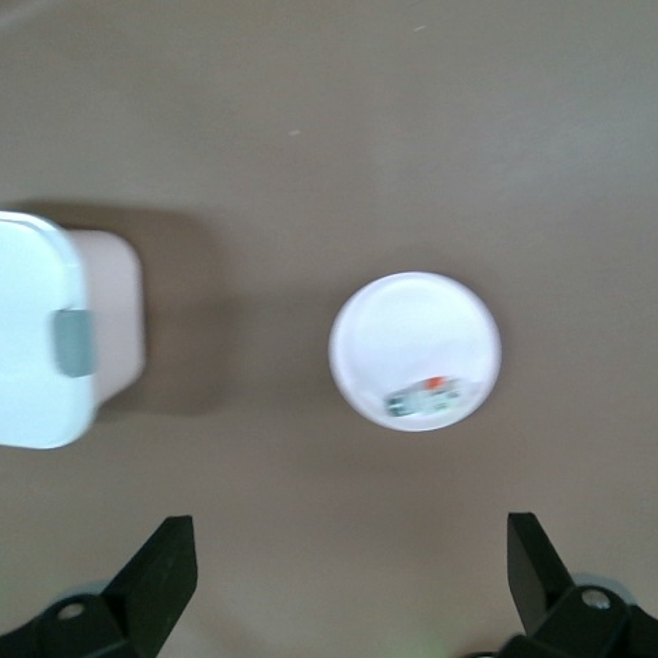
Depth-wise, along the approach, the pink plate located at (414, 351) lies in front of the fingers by 0.441 m.
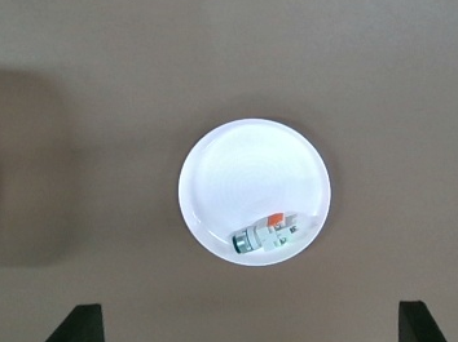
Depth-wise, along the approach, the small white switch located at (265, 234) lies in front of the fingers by 0.422 m.
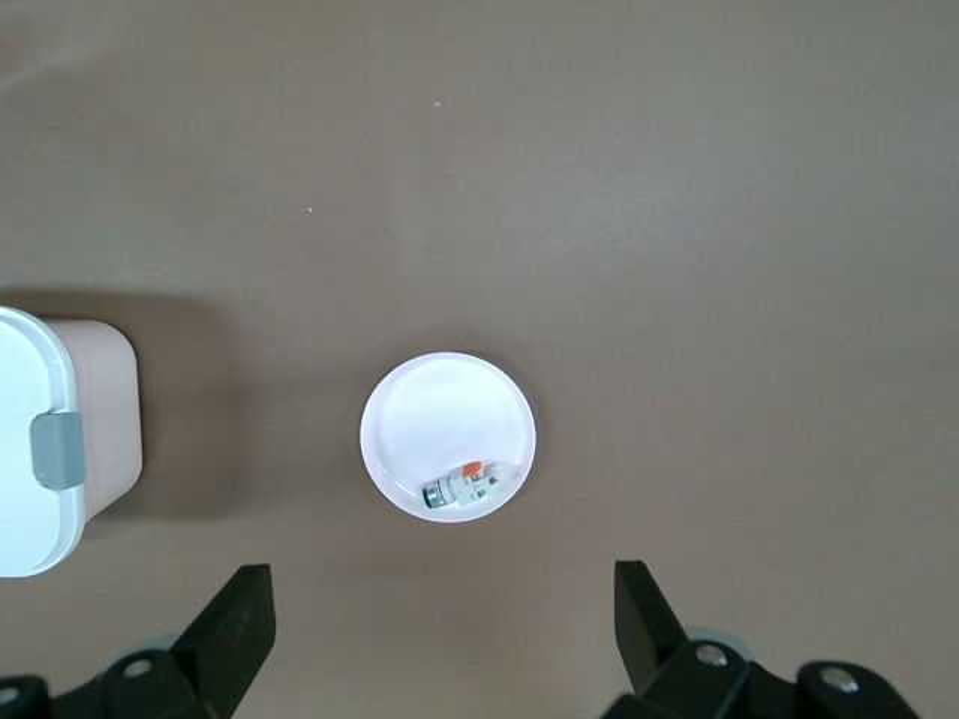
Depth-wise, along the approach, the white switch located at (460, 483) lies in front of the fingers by 0.425 m.
